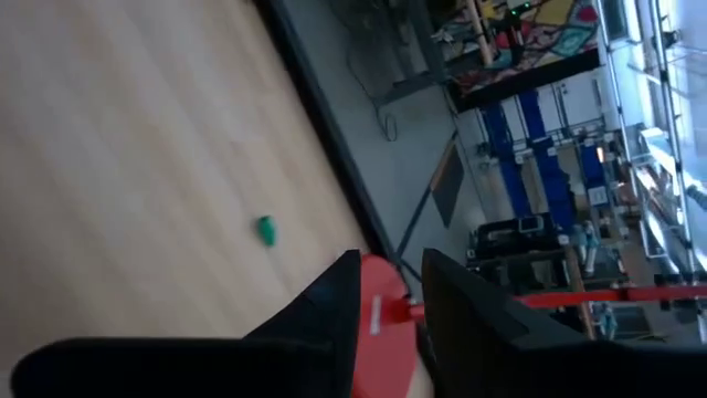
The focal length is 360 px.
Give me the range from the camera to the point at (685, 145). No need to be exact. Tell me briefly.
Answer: About 3.3 m.
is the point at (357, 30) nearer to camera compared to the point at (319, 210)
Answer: No.
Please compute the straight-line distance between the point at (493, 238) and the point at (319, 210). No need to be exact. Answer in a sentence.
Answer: I get 4.2 m.
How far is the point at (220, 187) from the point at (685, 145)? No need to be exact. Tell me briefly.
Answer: ~4.4 m
